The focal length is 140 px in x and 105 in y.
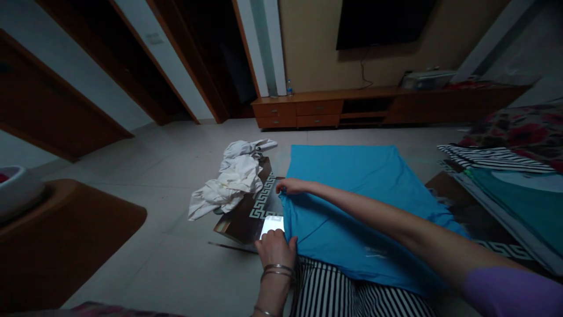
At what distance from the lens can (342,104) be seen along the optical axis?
152.7 centimetres

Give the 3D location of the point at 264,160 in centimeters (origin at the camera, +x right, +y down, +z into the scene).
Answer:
(-11.3, -2.0, 80.2)

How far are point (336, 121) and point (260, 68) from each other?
3.909 ft

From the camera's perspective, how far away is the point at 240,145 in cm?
64.5

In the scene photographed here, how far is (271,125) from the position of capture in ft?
6.10

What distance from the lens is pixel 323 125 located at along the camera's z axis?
1785 millimetres

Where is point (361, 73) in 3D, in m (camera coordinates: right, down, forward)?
(0.858, -1.315, 1.513)

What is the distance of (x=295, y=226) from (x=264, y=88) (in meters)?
2.02

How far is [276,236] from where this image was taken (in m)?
0.33

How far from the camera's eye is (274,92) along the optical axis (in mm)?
1747

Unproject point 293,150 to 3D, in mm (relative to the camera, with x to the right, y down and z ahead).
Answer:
(54, -90, 718)

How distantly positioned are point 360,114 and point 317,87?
2.137 ft

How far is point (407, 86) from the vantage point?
1.33 meters

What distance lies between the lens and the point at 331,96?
1.64 m

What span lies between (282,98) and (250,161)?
1629 millimetres

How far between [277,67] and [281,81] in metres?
0.18

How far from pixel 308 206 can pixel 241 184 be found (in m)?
0.25

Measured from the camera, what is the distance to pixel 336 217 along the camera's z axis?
1.323ft
